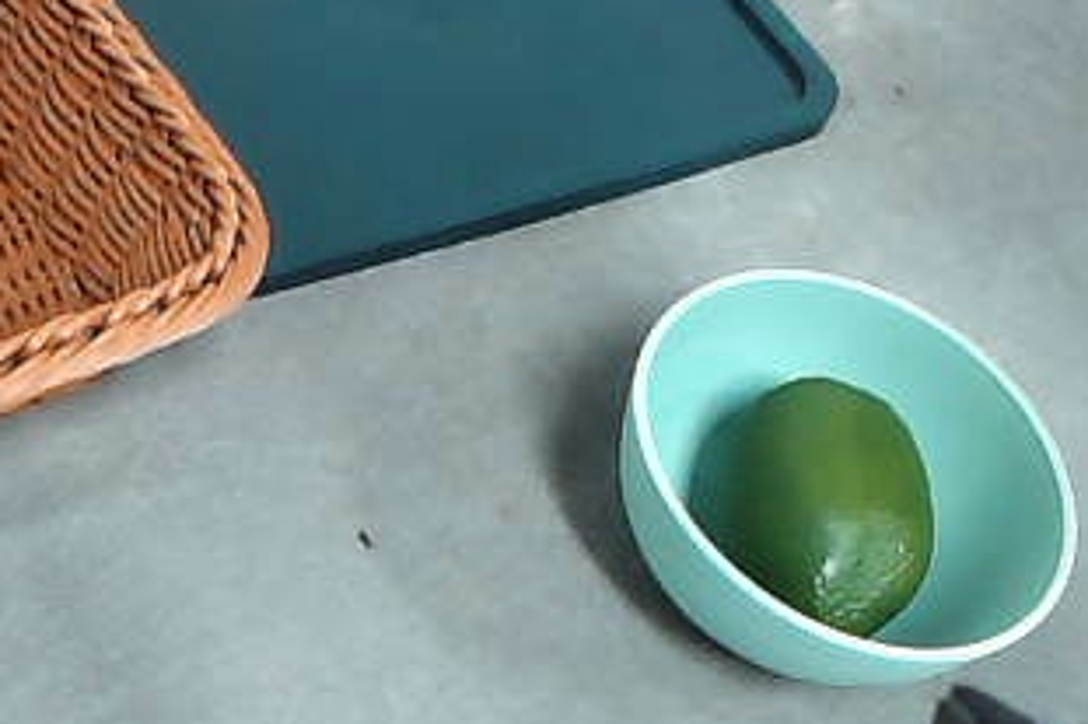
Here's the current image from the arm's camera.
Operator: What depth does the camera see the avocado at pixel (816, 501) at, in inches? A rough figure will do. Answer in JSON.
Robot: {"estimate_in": 16}
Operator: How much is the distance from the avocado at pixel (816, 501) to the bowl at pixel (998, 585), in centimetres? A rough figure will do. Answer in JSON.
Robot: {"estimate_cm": 5}
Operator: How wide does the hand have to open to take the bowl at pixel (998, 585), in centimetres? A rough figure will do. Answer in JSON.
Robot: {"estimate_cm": 12}
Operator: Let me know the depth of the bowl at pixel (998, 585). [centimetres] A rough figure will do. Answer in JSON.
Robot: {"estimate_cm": 42}
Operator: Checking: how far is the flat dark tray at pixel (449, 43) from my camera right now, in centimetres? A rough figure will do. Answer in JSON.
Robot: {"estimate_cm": 55}
